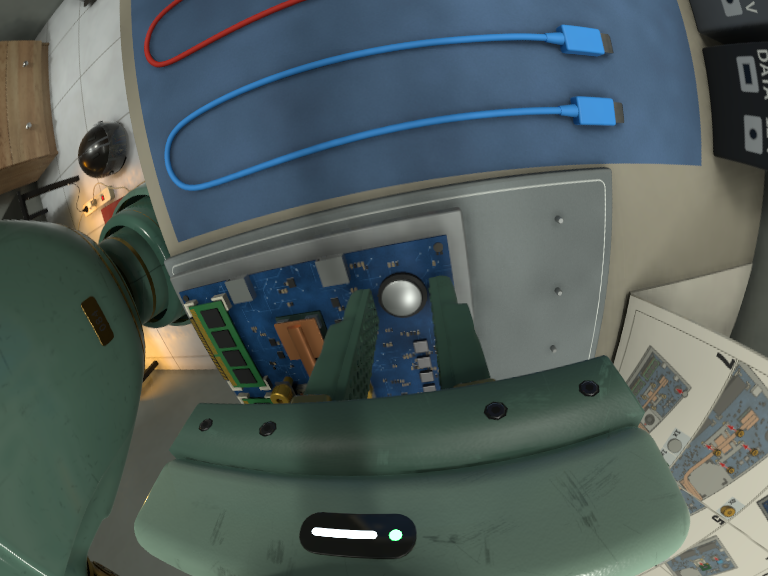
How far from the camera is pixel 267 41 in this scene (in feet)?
0.396

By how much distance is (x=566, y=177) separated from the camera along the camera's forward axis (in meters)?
0.137

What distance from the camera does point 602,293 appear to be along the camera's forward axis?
0.165 m

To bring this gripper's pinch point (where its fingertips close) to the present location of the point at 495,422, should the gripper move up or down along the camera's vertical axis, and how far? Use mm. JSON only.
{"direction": "down", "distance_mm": 19}

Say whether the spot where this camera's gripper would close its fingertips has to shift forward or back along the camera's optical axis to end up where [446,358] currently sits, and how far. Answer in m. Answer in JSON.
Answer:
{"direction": "back", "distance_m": 0.061}

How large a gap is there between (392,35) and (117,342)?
417mm

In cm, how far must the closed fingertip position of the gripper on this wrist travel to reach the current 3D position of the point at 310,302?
5.2

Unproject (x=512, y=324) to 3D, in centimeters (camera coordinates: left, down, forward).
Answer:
(-8.1, 2.3, 18.0)

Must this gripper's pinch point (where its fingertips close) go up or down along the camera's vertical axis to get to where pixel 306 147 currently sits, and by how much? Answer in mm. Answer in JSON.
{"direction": "up", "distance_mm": 82}

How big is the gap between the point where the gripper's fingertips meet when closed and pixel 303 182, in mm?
84

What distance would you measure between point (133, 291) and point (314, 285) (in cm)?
44.3

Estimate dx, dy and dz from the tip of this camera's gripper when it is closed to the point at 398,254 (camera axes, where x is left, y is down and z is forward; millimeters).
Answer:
(2, -22, -3)

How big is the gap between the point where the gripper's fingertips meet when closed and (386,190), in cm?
5.9

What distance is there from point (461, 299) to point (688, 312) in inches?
8.65

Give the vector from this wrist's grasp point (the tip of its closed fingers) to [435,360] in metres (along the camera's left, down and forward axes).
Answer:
(-0.021, 0.037, 0.025)

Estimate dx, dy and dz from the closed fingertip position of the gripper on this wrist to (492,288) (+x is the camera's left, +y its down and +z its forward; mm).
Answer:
(-53, -6, 18)

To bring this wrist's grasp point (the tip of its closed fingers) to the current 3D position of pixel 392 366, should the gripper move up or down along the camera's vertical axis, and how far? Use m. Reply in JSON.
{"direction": "down", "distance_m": 0.042}

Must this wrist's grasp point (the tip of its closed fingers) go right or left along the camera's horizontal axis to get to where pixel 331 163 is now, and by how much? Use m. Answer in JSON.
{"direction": "left", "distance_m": 0.038}

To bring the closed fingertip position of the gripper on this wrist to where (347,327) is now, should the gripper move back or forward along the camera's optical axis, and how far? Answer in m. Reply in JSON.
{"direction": "back", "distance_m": 0.033}

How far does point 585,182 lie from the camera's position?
5.37 inches
